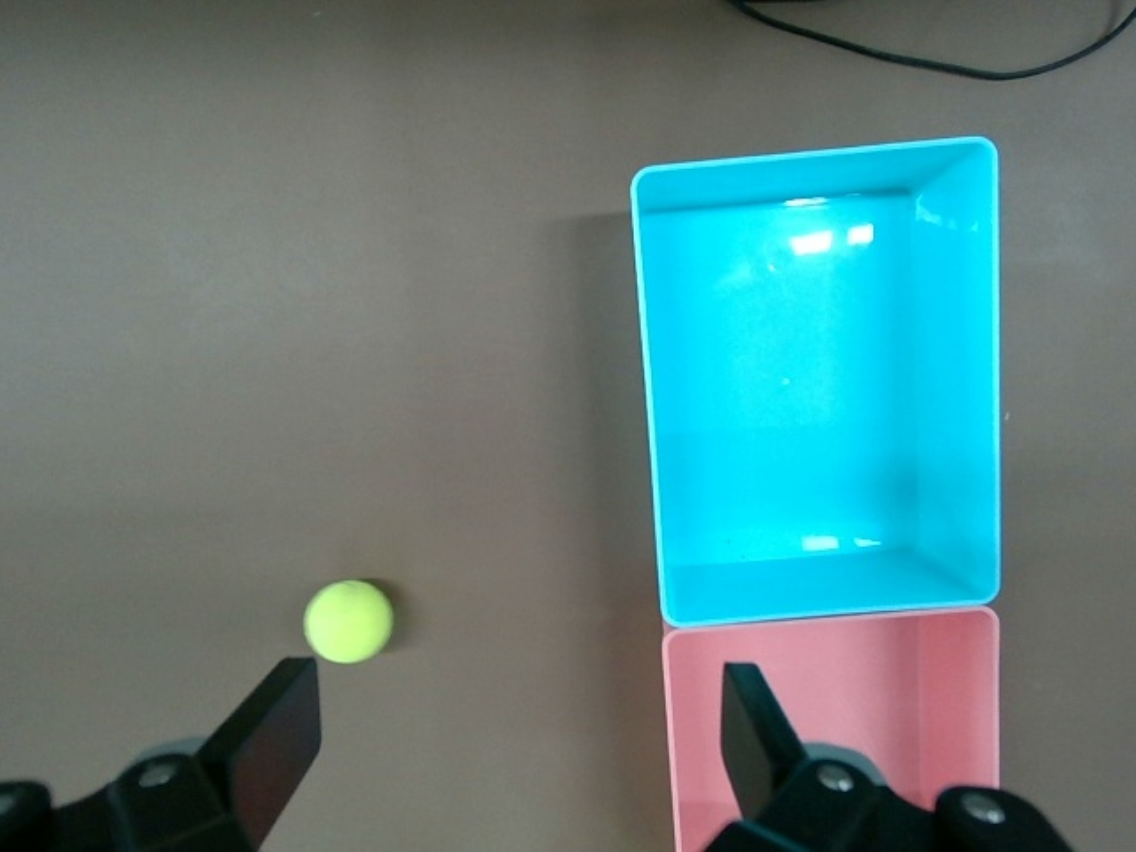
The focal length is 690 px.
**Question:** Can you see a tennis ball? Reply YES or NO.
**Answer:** YES

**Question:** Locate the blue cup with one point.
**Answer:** no blue cup in view

